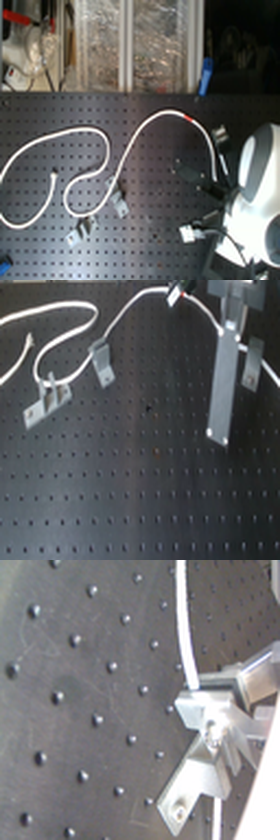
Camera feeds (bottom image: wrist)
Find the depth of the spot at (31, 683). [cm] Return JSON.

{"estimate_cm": 10.6}

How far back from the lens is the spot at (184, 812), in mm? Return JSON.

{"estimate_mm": 165}

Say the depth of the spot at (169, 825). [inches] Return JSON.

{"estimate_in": 6.2}

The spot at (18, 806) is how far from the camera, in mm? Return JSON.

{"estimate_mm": 101}

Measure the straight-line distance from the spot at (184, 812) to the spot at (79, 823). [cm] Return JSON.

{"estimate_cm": 8.2}

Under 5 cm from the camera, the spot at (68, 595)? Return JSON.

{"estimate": false}

